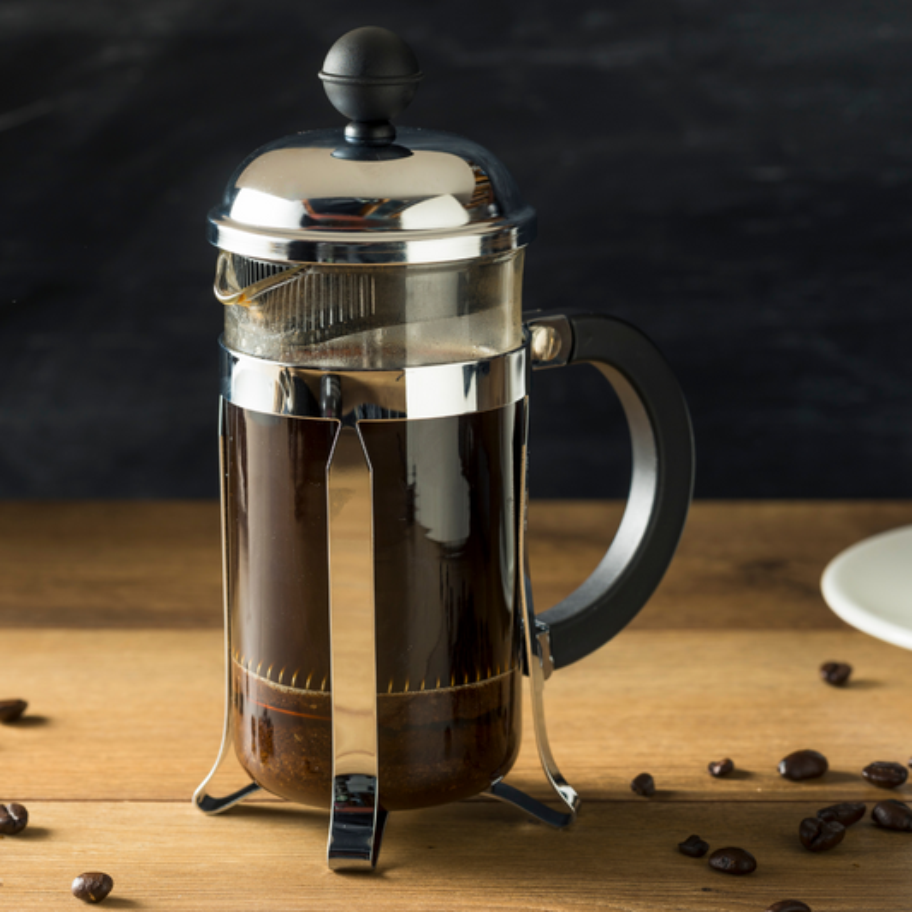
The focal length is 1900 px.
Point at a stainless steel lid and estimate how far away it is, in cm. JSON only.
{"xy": [370, 180], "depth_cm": 40.8}
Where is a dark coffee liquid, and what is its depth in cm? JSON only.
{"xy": [411, 603], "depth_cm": 43.6}
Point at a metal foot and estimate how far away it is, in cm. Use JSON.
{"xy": [355, 823], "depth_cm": 44.3}
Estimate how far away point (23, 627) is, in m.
0.589
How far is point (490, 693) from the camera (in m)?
0.454
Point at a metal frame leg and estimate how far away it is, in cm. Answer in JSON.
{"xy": [538, 686], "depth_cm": 47.1}
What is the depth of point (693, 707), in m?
0.535
